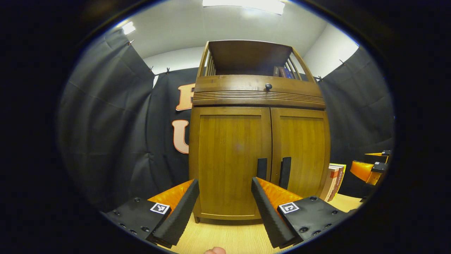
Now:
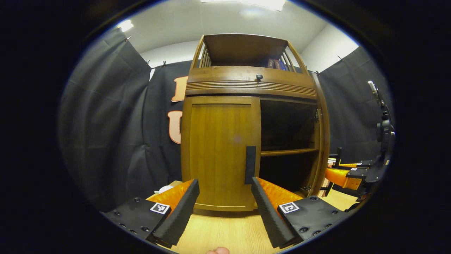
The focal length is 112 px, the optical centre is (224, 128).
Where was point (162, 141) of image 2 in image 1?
[166, 150]
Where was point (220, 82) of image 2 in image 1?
[229, 92]
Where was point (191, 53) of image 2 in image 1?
[195, 60]
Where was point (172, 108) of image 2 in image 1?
[177, 117]
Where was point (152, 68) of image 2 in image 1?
[155, 75]
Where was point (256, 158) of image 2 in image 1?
[267, 170]
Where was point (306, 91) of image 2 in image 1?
[314, 100]
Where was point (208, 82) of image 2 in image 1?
[216, 92]
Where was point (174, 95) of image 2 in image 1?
[179, 103]
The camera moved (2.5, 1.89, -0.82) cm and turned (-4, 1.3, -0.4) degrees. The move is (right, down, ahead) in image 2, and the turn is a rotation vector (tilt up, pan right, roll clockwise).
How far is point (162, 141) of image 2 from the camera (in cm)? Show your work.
Match in image 1: (166, 150)
Lens distortion: too large to triangulate
Depth by eye ≈ 93.1 cm
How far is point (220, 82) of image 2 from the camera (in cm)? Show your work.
Match in image 1: (229, 92)
Lens distortion: too large to triangulate
Depth by eye ≈ 39.2 cm
